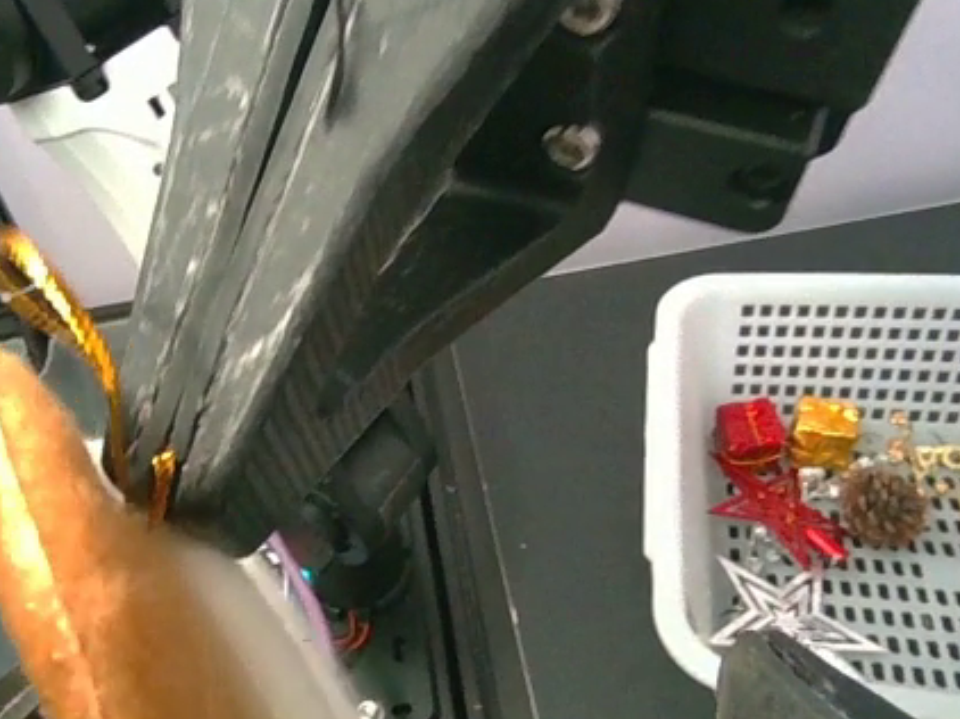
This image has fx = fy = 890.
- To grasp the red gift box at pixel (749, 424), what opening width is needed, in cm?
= 4.0
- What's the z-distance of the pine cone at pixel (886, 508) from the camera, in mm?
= 480
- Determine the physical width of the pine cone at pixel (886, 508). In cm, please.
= 4.4
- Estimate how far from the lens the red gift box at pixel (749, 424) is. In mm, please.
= 535
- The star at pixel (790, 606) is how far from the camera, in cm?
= 47.4
